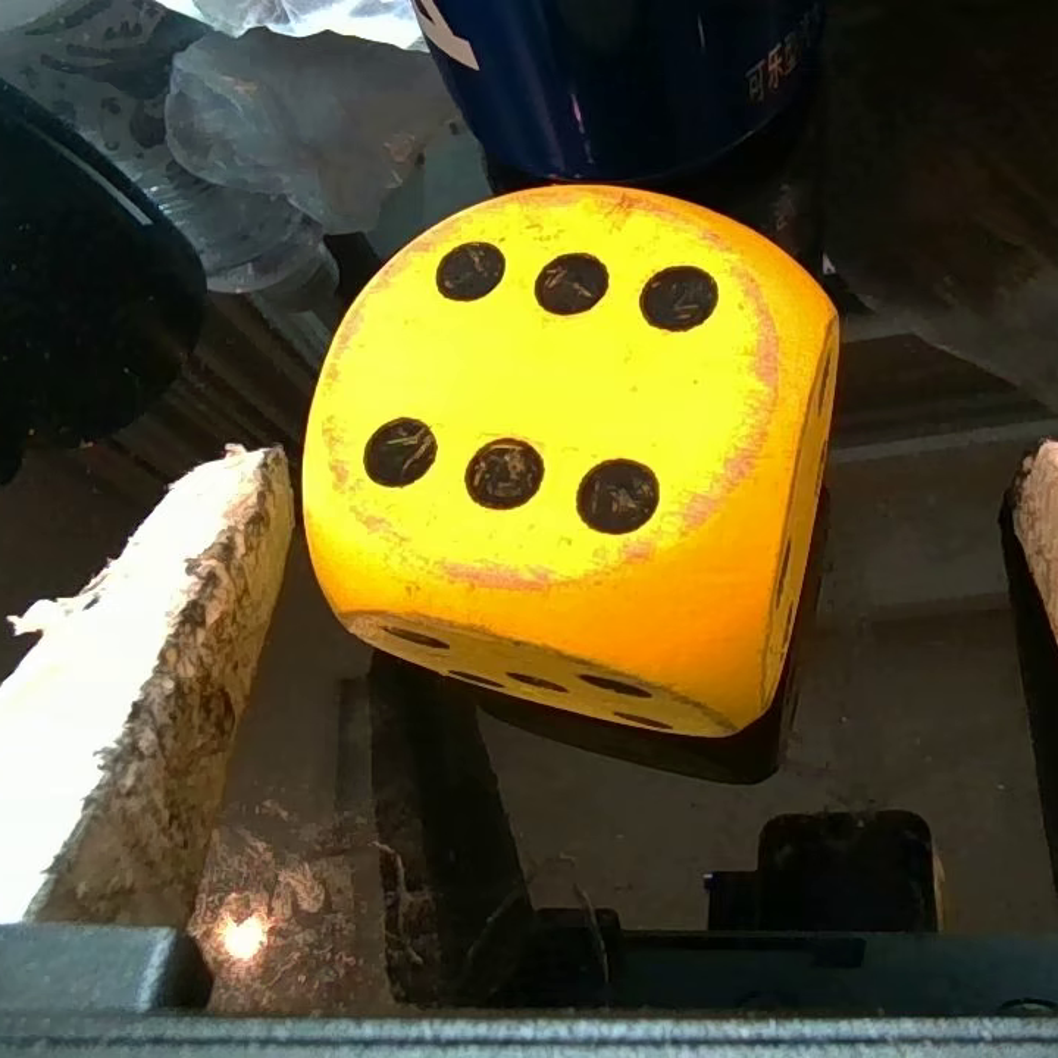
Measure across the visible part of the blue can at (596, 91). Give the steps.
Real span ≈ 5.9 cm
Edges: (451, 91), (801, 91)
Apparent span = 801 − 451 = 350 px
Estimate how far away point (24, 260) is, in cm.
20.6
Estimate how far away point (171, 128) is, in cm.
21.4
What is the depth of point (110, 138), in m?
0.220
